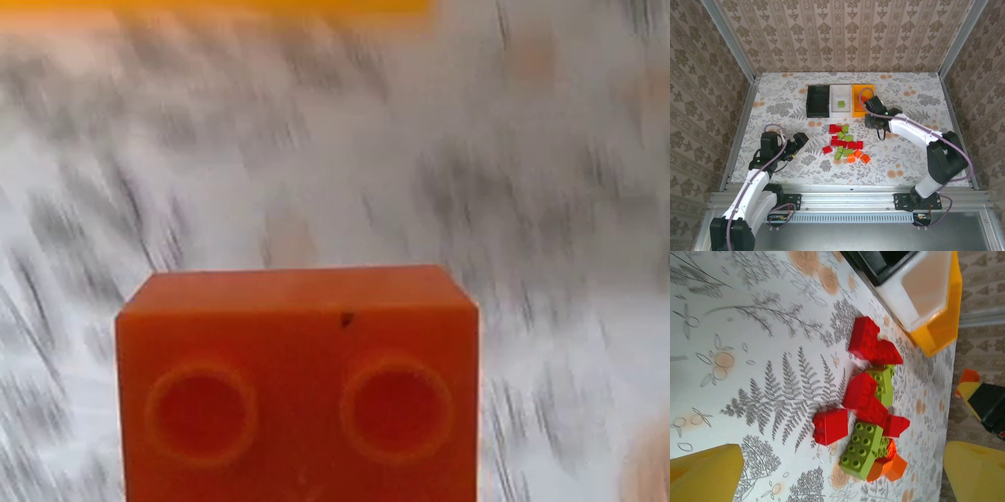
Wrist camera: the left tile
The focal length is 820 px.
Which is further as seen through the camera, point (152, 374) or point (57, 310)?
point (57, 310)

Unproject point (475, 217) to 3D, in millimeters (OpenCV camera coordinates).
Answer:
(31, -8, 184)

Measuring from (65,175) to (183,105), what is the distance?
3.2 centimetres

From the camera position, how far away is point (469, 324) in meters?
0.07

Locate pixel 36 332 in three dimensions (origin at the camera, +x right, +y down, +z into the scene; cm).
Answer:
(-6.8, 1.9, 18.4)

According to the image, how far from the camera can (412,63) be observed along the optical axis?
186 millimetres

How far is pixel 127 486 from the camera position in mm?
72

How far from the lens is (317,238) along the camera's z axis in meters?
0.18

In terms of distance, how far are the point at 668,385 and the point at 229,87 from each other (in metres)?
0.12

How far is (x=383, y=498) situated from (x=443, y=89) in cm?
12.9

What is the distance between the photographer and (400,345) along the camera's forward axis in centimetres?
7.1

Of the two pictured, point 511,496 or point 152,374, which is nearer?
point 152,374

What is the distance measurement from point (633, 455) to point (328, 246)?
0.08m

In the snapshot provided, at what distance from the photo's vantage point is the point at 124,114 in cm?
18.6

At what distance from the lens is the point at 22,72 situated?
18.7 cm

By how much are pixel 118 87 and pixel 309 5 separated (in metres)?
0.05

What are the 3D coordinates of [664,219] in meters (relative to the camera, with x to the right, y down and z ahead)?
(0.072, -0.007, 0.184)

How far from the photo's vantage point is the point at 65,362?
0.18 metres

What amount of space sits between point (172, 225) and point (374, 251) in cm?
4.6

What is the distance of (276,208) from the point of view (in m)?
0.18
